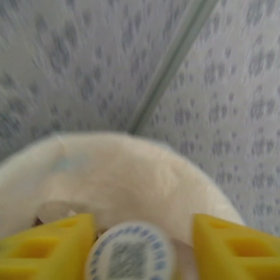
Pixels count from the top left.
Q1. Where does the metal corner post near (171, 64) sit, left or right, with respect to the gripper? Answer in a sentence.
A1. To reach the metal corner post near (171, 64), the hand has to go right.

Q2. In the direction the gripper is pointing, how far off is the metal corner post near (171, 64)? Answer in a sentence.
A2. Counting only the direction the gripper points, the metal corner post near (171, 64) is ahead of the jaw tips by 437 mm.

